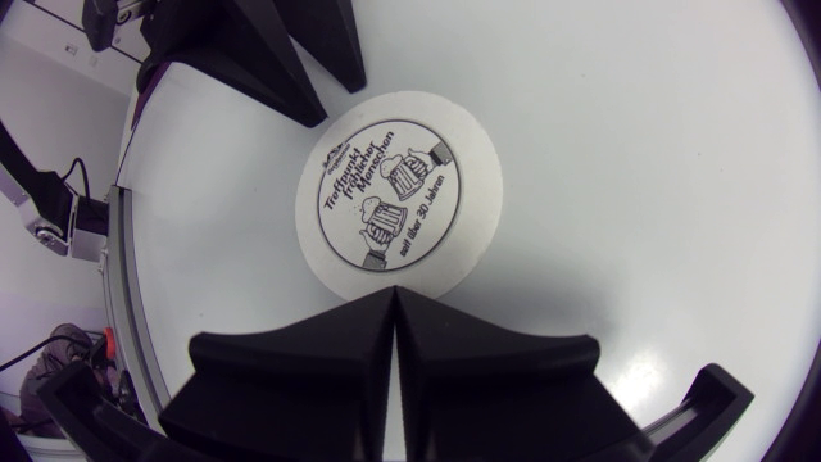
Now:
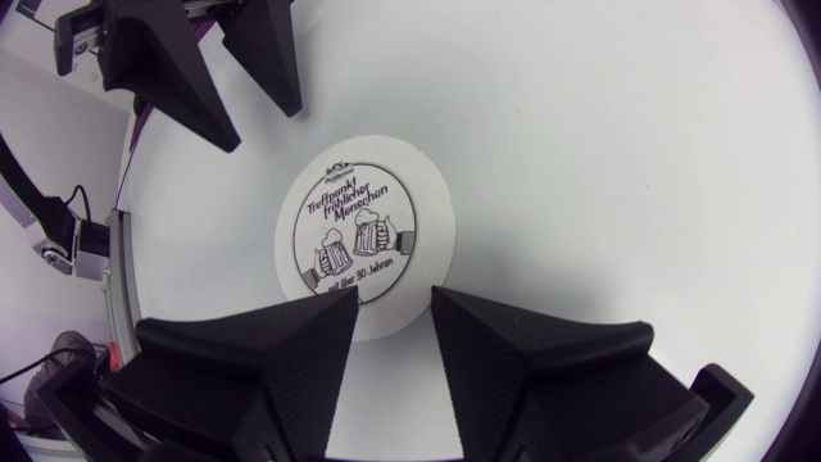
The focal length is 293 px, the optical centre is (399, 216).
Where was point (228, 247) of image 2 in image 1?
[243, 222]
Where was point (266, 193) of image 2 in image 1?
[288, 164]
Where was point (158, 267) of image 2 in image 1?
[161, 248]
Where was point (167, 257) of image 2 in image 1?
[171, 237]
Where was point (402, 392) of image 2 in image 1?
hidden
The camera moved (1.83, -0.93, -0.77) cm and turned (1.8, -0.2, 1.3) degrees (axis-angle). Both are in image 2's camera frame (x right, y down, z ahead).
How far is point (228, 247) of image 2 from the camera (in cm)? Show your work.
Same point in image 1: (243, 222)
Lens distortion: too large to triangulate
Estimated depth ≈ 17.5 cm
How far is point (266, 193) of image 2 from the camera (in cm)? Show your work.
Same point in image 1: (288, 164)
Lens distortion: too large to triangulate
Estimated depth ≈ 16.9 cm
